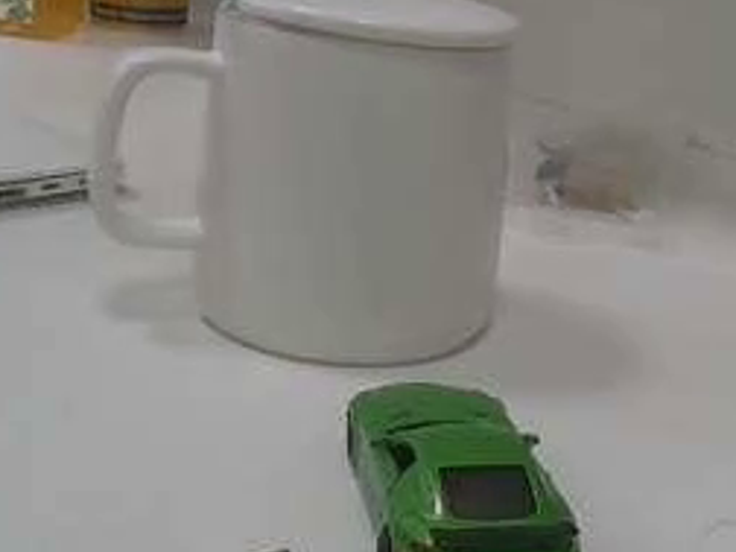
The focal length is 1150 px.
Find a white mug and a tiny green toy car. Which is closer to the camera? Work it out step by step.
White mug: at (343, 232), depth ~ 30.7 cm
Tiny green toy car: at (474, 530), depth ~ 21.4 cm
Compare the depths: 21.4 < 30.7
Closer: tiny green toy car
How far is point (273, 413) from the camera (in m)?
0.29
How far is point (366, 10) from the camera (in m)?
0.29
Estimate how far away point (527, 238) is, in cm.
45.6
